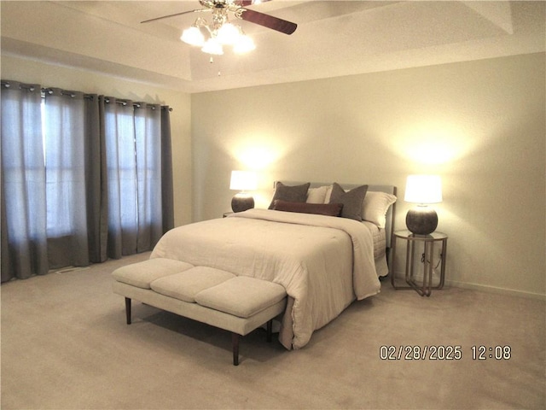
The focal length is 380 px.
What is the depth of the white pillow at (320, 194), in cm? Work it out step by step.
Edge pixels: (307, 194), (329, 194)
True size ≈ 26.0 cm
Apparent size = 329 − 307 = 22 px
Distance from the camera = focal length × true size ÷ apparent size = 380 × 26.0 ÷ 22 = 449.1 cm
